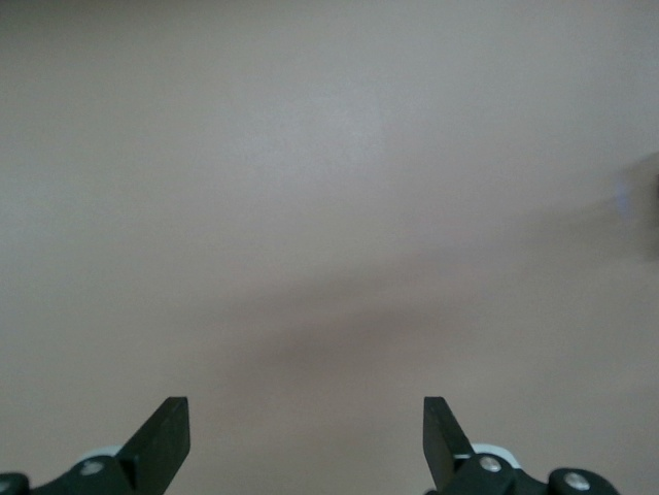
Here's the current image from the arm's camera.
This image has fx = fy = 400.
(1) Let me check the distance from the surface at (x=590, y=219) to the surface at (x=140, y=471). Use centimeters. No need to be exact. Spell it out.
Solution: sixty-four centimetres
(2) Has the surface at (x=140, y=471) got more than 8 centimetres of space between it and the camera? (yes/no)
Solution: yes
(3) Report the depth value at the surface at (x=58, y=420). Use centimeters. No need to be exact. Spell it out.
Solution: sixty centimetres
(4) Please compute the straight-line distance between the surface at (x=353, y=311) and the surface at (x=58, y=420). Use centimeters. No need to be exact. Spell it out.
Solution: forty-eight centimetres
(5) I'd like the distance from the camera to the surface at (x=167, y=171). Use centimeters. No need to be exact. Spell it out.
Solution: fifty-five centimetres
(6) Is the surface at (x=590, y=219) in excess of 20 centimetres from the lens? (yes/no)
Solution: yes
(7) Estimate depth: the surface at (x=578, y=248). Use centimeters. No need to be exact. Spell it out.
Solution: fifty-eight centimetres
(8) i need the depth for the surface at (x=353, y=311)
Use centimeters. No need to be exact. Spell it out.
Solution: fifty-nine centimetres
